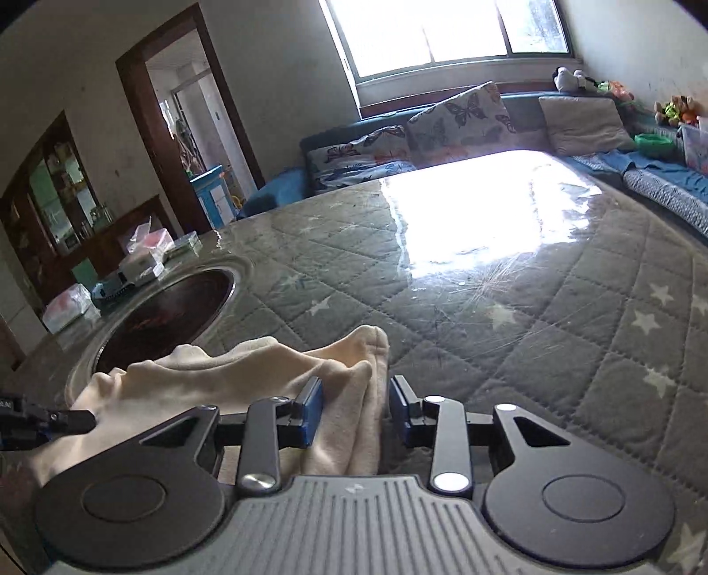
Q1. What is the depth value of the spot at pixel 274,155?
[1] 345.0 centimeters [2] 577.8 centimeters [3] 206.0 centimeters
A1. [3] 206.0 centimeters

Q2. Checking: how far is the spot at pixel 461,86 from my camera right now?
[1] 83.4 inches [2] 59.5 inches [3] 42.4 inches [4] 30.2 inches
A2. [1] 83.4 inches

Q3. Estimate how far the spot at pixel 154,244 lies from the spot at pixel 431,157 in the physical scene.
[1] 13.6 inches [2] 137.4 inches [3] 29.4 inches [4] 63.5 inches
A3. [4] 63.5 inches

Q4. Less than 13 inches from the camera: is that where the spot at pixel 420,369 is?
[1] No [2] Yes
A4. [2] Yes

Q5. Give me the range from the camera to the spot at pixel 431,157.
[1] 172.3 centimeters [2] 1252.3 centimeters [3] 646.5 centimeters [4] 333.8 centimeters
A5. [1] 172.3 centimeters

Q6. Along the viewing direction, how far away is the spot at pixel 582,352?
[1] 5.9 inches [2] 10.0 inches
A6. [1] 5.9 inches

